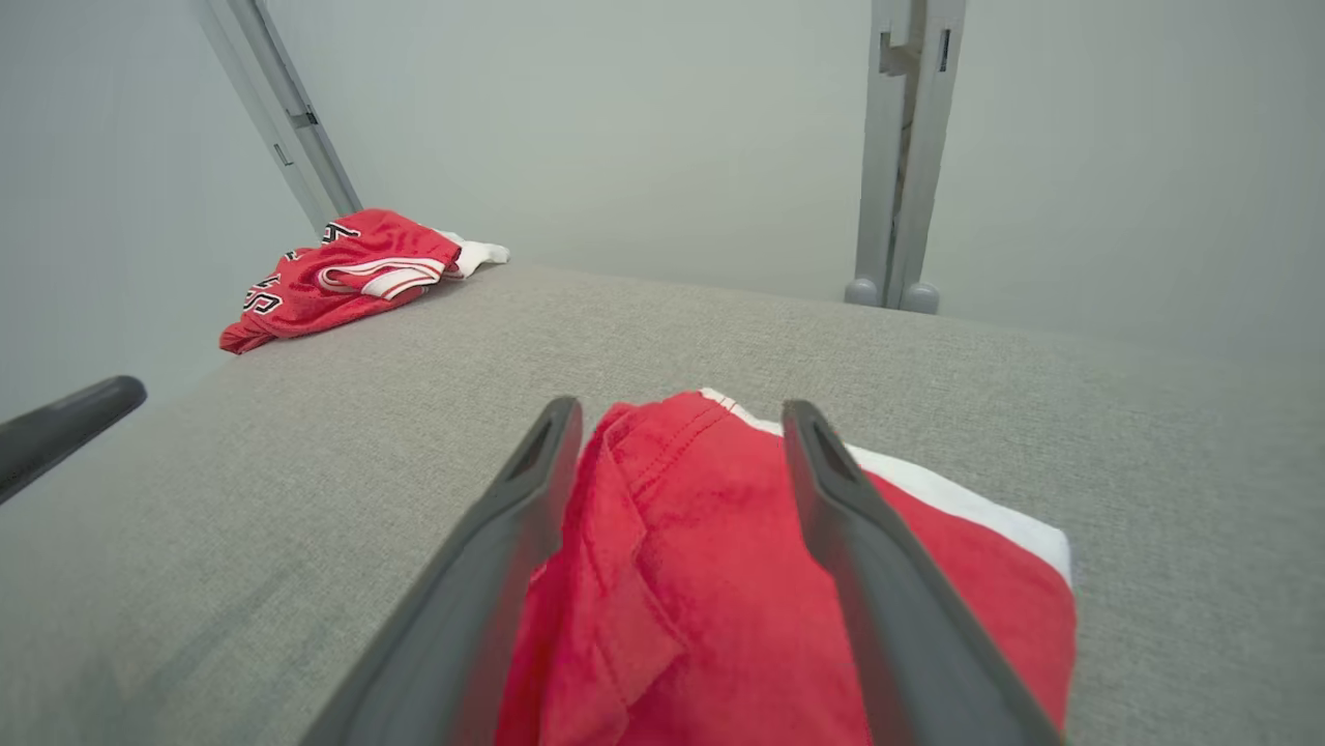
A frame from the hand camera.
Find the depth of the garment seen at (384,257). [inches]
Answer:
about 19 in
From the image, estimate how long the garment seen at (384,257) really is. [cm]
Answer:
about 20 cm
